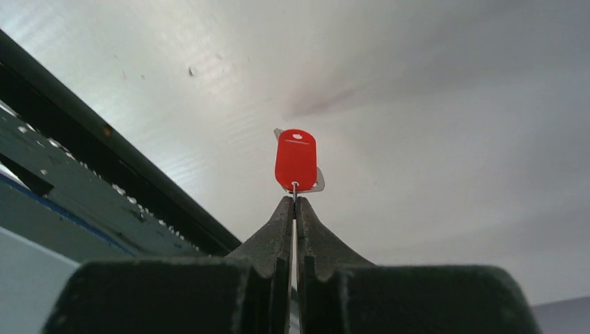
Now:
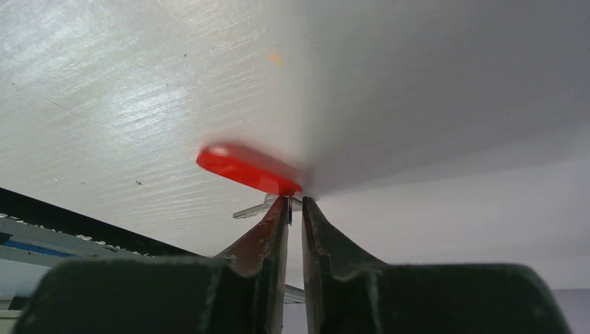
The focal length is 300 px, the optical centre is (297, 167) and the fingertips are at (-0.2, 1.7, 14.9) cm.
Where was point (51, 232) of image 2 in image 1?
[90, 177]
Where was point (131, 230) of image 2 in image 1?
[169, 177]
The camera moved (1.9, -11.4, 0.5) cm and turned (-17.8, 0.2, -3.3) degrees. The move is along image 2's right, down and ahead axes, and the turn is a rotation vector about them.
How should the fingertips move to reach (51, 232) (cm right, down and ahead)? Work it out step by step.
Same point in image 1: (90, 177)
Lens distortion: small
Without the rotation = (90, 177) rotated by (17.8, -0.2, 3.3) degrees = (81, 69)
Parallax in y = 69 - 232 = -163 px
Pixels from centre = 69 - 167 = -98 px
Depth = (focal length · move down - pixels from centre · move ahead) / parallax = (300 · (-11.4) - (-98) · 0.5) / (-163) = (-3420 - (-49)) / (-163) = -3371 / (-163) = 20.7 cm
Right of the camera ≈ -17.2 cm
Down from the camera ≈ 4.5 cm
Offset = (right, down, depth) - fingertips = (-17.2, 4.5, 20.7) - (-0.2, 1.7, 14.9) = (-17.0, 2.8, 5.8) cm
Between the fingers? no
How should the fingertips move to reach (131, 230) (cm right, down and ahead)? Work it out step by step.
Same point in image 1: (169, 177)
Lens distortion: small
Without the rotation = (169, 177) rotated by (17.8, -0.2, 3.3) degrees = (165, 74)
Parallax in y = 74 - 230 = -156 px
Pixels from centre = 74 - 167 = -93 px
Depth = (focal length · move down - pixels from centre · move ahead) / parallax = (300 · (-11.4) - (-93) · 0.5) / (-156) = (-3420 - (-46.5)) / (-156) = -3373.5 / (-156) = 21.6 cm
Right of the camera ≈ -12.1 cm
Down from the camera ≈ 4.6 cm
Offset = (right, down, depth) - fingertips = (-12.1, 4.6, 21.6) - (-0.2, 1.7, 14.9) = (-11.9, 2.9, 6.7) cm
Between the fingers? no
